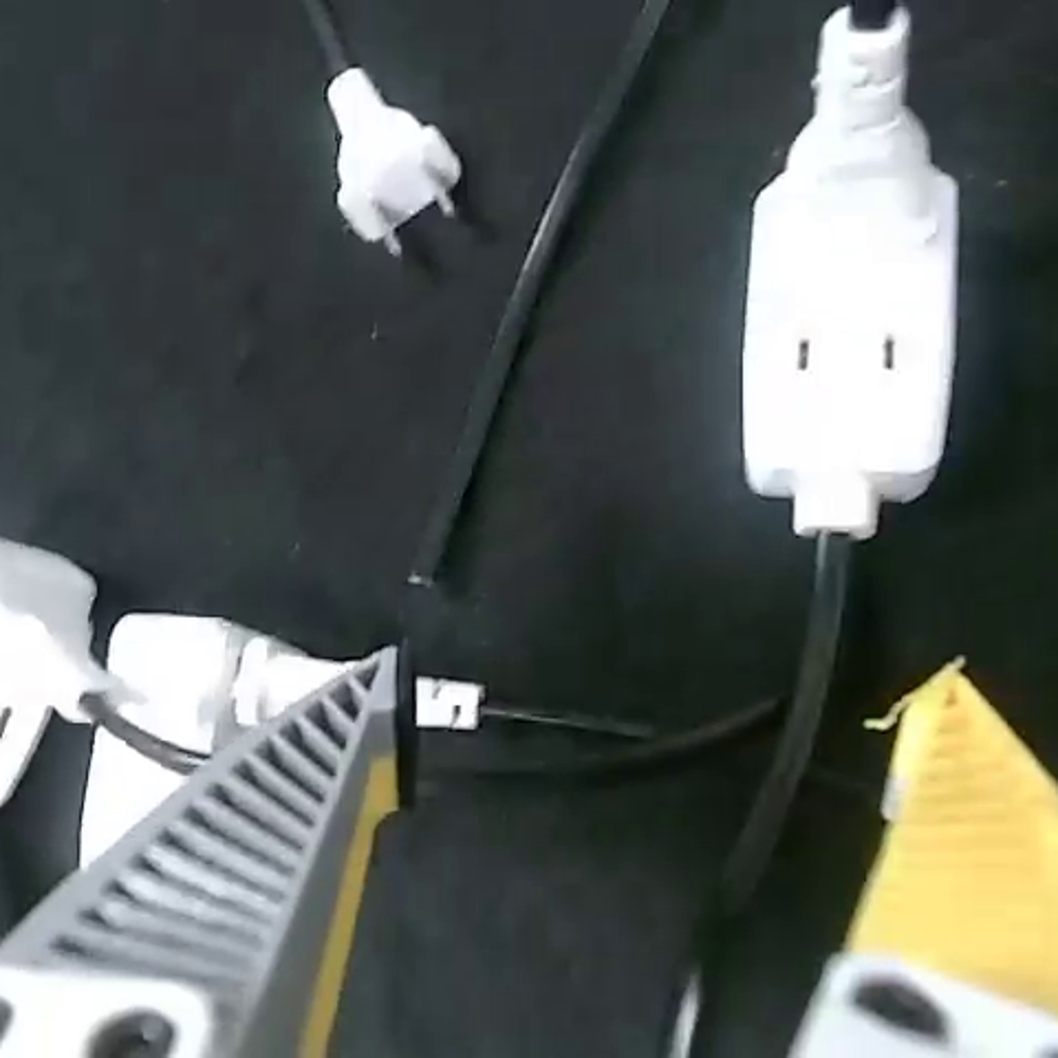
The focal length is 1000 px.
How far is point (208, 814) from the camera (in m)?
0.095
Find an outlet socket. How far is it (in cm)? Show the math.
Location: (849, 331)
Edges: (846, 476), (852, 207)
Apparent size = sqrt((852 - 846)^2 + (476 - 207)^2) = 269 px
Physical size: about 4.0 cm
Distance from the camera = focal length * physical size / apparent size = 1000 * 4.0 / 269 = 14.9 cm
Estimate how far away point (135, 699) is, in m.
0.163
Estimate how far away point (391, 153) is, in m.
0.201
